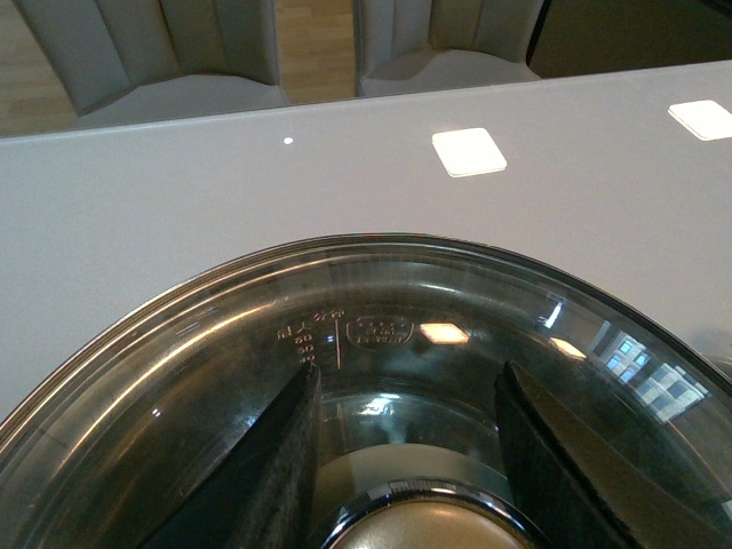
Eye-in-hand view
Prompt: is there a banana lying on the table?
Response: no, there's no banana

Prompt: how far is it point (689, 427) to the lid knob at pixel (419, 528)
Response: Approximately 11.2 cm.

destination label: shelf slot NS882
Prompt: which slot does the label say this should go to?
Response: slot NS882

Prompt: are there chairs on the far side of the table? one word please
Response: yes

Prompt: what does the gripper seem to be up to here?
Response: grasping a lid by its knob

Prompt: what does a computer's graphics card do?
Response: it renders the images and video that get shown on the screen.

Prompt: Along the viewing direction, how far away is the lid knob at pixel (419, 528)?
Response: Roughly 7.1 cm.

